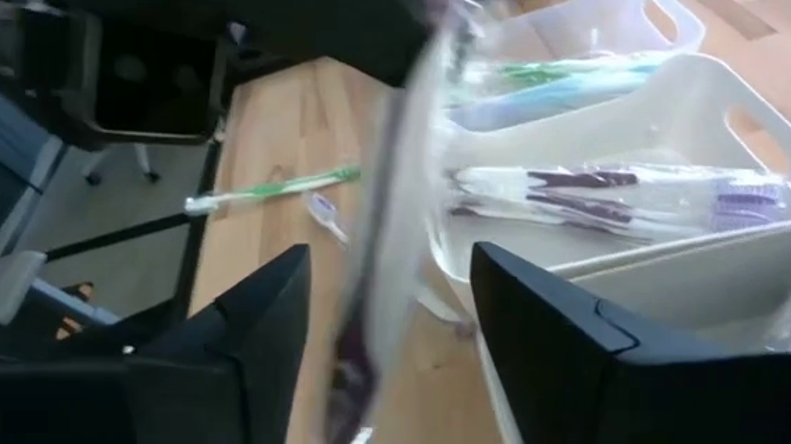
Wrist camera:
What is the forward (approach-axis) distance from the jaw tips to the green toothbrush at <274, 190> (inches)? 12.9
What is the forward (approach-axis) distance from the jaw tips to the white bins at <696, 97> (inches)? 7.9
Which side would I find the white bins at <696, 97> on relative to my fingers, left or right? right
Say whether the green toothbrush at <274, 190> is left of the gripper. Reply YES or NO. YES
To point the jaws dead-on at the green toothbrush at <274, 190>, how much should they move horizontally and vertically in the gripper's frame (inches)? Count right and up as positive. [-3.7, -4.1]
